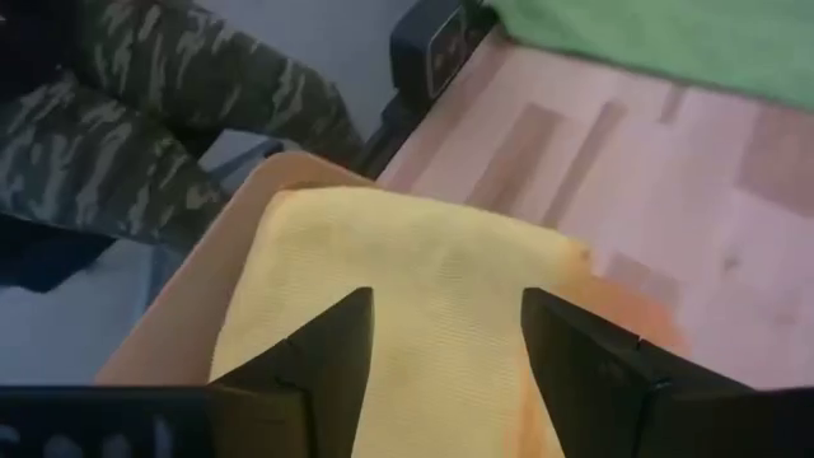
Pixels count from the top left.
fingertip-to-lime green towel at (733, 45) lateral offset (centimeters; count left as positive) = -21.6
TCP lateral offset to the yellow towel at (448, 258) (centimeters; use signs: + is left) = -0.5
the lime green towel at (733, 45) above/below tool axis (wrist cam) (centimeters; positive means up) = 7.8
